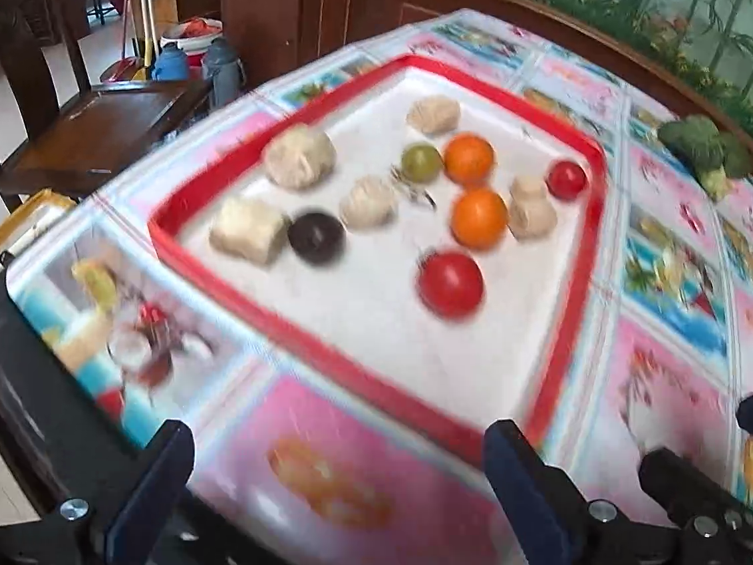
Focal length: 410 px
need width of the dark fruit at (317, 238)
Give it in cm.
Maybe 2.7 cm.
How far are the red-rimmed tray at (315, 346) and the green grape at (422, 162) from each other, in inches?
About 5.8 in apart.
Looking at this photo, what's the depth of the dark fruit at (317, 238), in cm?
Looks like 19.0 cm.
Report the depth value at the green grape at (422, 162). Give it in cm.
Its depth is about 23.7 cm.
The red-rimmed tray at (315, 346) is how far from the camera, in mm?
152 mm, roughly.
